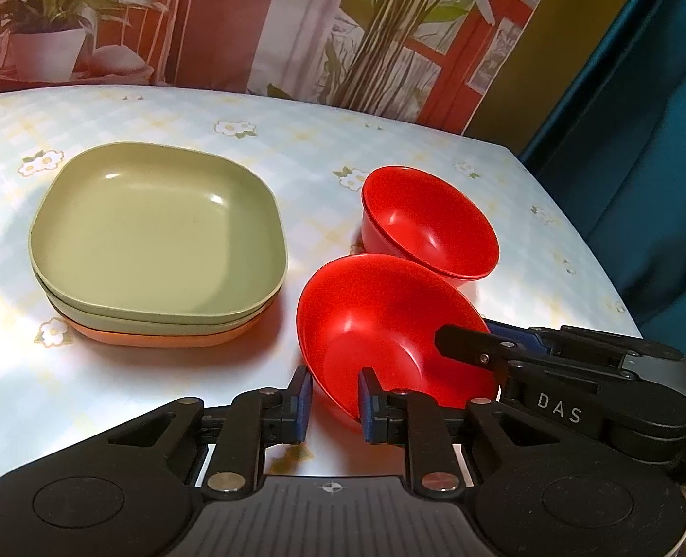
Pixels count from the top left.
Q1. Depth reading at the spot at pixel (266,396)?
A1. From the lens, the spot at pixel (266,396) is about 10.2 cm away.

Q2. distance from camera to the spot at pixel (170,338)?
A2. Seen from the camera, the spot at pixel (170,338) lies at a depth of 16.0 cm.

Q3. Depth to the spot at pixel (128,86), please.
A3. The camera sees the spot at pixel (128,86) at a depth of 35.5 cm.

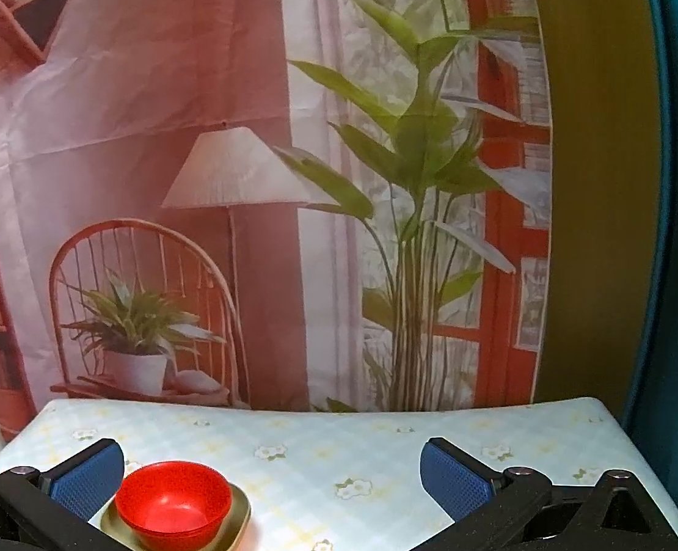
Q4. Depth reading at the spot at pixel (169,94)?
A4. From the lens, the spot at pixel (169,94) is about 65.8 cm away.

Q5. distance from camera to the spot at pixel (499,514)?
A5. Seen from the camera, the spot at pixel (499,514) lies at a depth of 7.0 cm.

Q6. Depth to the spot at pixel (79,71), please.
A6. The camera sees the spot at pixel (79,71) at a depth of 65.7 cm.

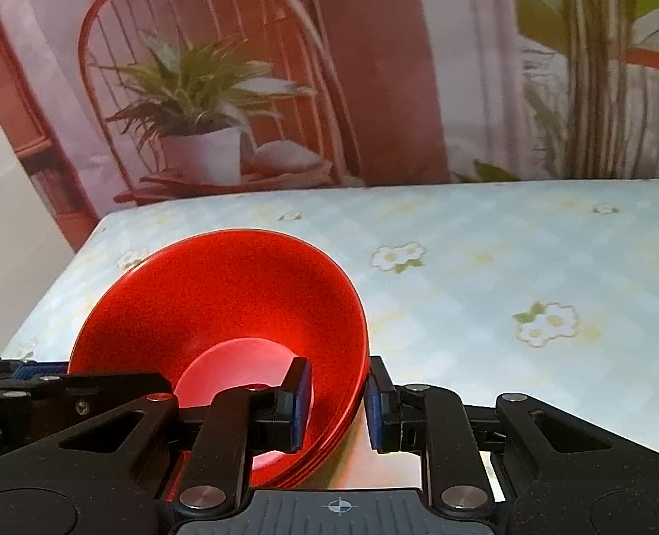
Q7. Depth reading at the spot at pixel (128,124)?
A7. From the lens, the spot at pixel (128,124) is about 61.0 cm away.

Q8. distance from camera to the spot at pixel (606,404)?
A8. Seen from the camera, the spot at pixel (606,404) lies at a depth of 21.5 cm.

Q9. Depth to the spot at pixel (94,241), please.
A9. The camera sees the spot at pixel (94,241) at a depth of 55.0 cm.

